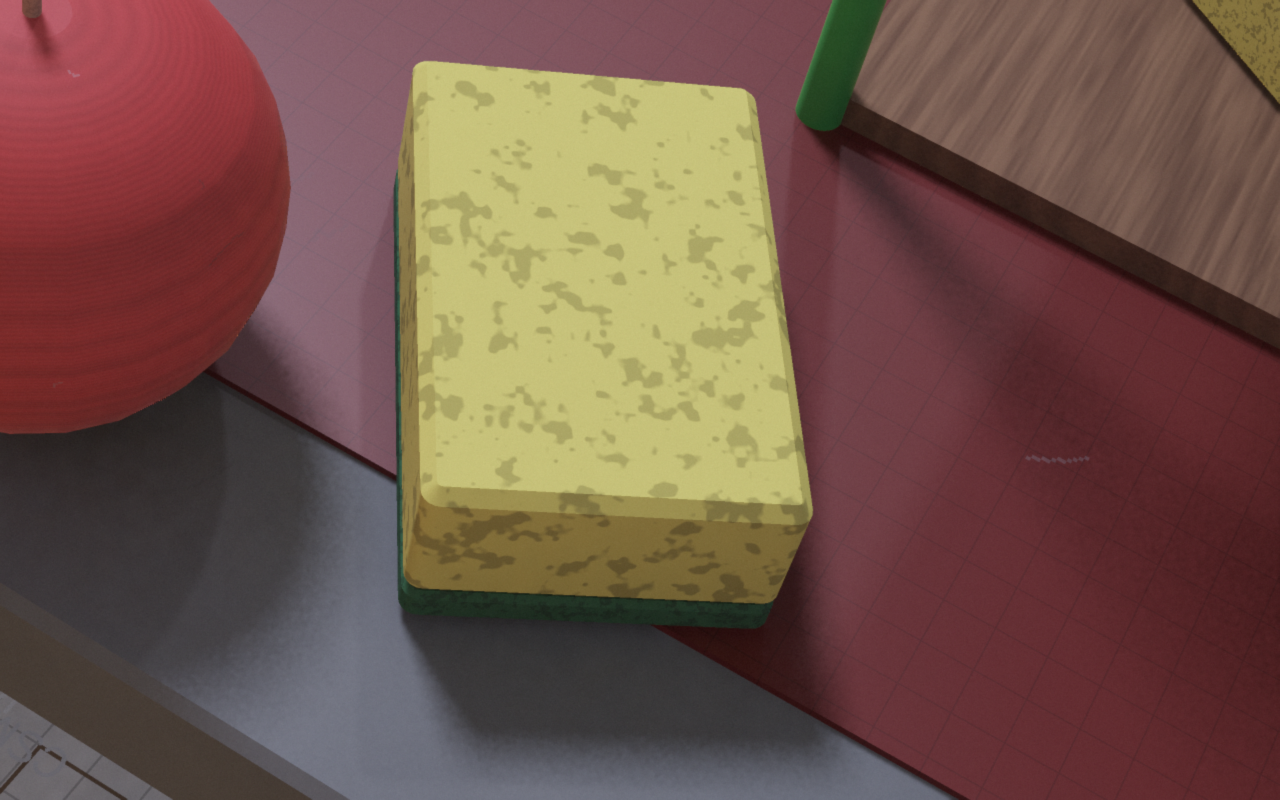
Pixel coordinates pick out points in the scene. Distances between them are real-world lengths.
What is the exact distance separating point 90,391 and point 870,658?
12.1 centimetres

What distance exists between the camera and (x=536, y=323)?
0.339m

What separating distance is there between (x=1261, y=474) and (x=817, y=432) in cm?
7.6

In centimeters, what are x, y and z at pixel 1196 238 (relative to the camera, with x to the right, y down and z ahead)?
(9.7, -2.8, 41.1)

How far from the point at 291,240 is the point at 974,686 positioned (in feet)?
0.425

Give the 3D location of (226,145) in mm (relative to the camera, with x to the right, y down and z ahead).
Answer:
(-55, -34, 315)

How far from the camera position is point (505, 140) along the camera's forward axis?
35.9 cm

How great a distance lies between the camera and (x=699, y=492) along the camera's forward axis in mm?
326

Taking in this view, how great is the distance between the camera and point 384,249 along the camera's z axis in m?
0.382

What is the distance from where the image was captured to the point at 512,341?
33.6 centimetres

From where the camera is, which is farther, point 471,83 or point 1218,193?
point 1218,193

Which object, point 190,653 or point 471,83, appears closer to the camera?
point 190,653

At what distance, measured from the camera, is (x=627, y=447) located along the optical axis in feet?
1.077

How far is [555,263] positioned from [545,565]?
46 millimetres

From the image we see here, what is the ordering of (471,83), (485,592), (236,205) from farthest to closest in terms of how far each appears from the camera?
(471,83), (485,592), (236,205)

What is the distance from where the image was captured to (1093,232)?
16.13 inches

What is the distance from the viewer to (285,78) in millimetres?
401

